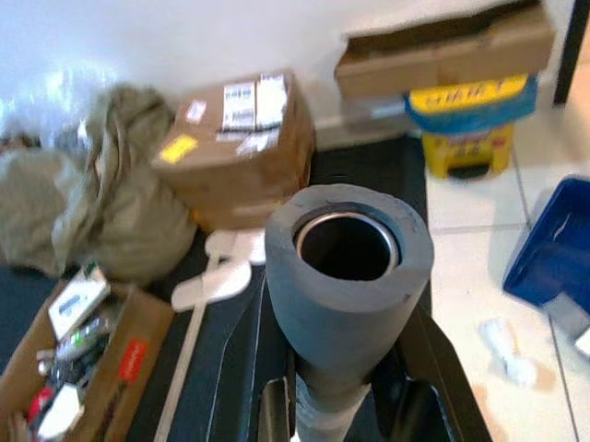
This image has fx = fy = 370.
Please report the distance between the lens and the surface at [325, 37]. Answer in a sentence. The camera is 37.6 inches from the surface at [325, 37].
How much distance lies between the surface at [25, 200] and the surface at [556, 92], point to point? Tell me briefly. Straight line: 55.3 inches.
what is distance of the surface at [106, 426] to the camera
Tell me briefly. Approximately 35.5 inches.
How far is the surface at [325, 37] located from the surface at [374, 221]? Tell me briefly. Looks like 39.2 inches.
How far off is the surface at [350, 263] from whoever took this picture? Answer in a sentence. That's 3.0 inches.
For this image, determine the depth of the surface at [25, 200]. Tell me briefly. Looks like 36.7 inches.
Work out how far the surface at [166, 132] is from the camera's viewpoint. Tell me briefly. Maybe 44.3 inches.
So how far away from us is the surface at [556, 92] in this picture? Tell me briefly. Roughly 39.8 inches.
